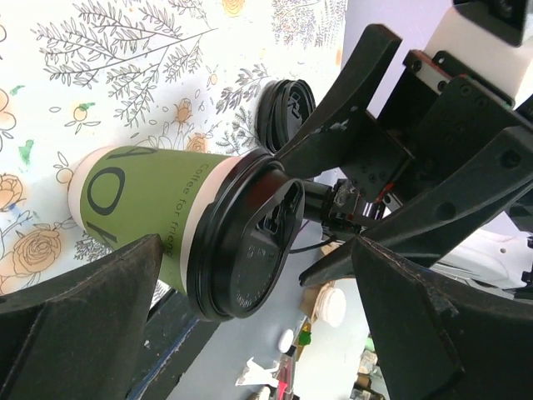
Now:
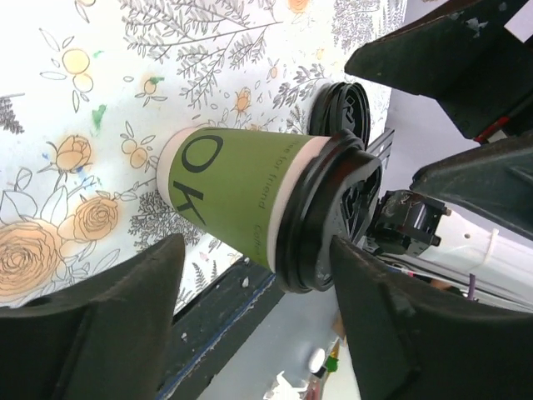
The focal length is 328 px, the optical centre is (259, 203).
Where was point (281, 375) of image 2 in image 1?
[251, 360]
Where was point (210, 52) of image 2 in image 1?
[142, 69]
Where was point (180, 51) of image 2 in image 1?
[109, 73]
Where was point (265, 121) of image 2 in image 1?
[209, 127]
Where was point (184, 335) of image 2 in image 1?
[147, 342]
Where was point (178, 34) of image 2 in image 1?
[105, 57]
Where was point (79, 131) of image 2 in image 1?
[6, 169]
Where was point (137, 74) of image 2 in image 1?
[64, 103]
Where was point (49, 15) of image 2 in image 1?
out of view
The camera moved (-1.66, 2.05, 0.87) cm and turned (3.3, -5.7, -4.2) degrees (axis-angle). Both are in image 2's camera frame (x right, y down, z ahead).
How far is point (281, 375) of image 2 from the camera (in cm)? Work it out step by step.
In image 1: (251, 360)
Lens distortion: small
Without the rotation = (251, 360) rotated by (-3.3, 5.7, 4.2) degrees = (271, 384)
Parallax in x = 271 - 281 = -10 px
Pixels from centre = 271 - 259 = 12 px
Depth = (focal length * move right - pixels from centre * move ahead) / parallax = (328 * (-1.66) - 12 * 0.87) / (-10) = (-544.48 - 10.44) / (-10) = -554.92 / (-10) = 55.5 cm
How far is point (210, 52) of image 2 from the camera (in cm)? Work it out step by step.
In image 1: (142, 69)
Lens distortion: small
Without the rotation = (142, 69) rotated by (-3.3, 5.7, 4.2) degrees = (189, 87)
Parallax in y = 87 - 52 = 35 px
Pixels from centre = 87 - 203 = -116 px
Depth = (focal length * move down - pixels from centre * move ahead) / parallax = (328 * 2.05 - (-116) * 0.87) / 35 = (672.4 - (-100.92)) / 35 = 773.32 / 35 = 22.1 cm
